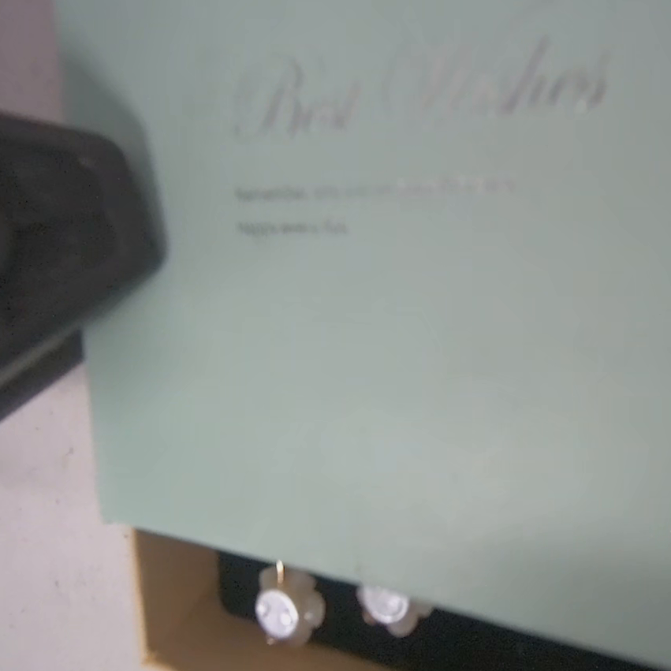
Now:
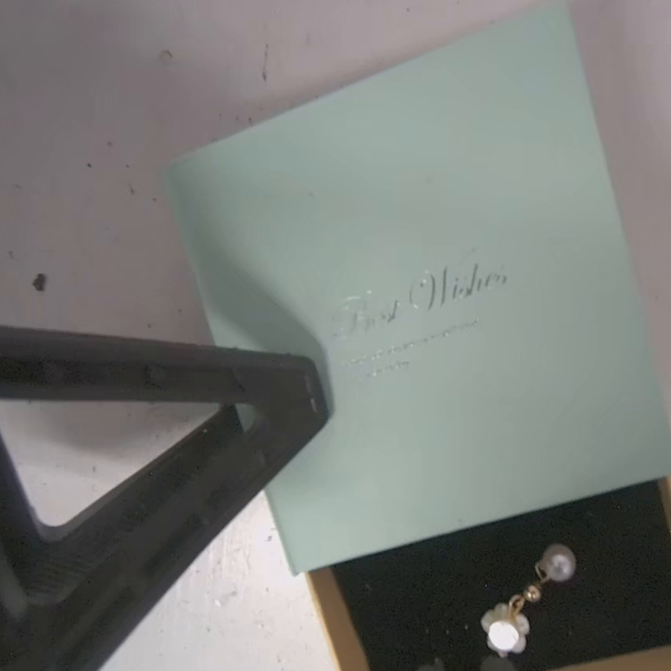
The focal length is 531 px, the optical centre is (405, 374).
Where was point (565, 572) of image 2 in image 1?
moved
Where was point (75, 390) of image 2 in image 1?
moved
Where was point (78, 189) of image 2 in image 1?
out of view
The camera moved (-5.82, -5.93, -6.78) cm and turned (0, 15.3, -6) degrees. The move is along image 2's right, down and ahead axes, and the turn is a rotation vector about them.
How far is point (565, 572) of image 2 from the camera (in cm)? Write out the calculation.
Match in image 1: it moved, so can't triangulate
Depth: about 14.5 cm
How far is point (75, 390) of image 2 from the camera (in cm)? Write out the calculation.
Match in image 1: it moved, so can't triangulate
Depth: about 8.8 cm
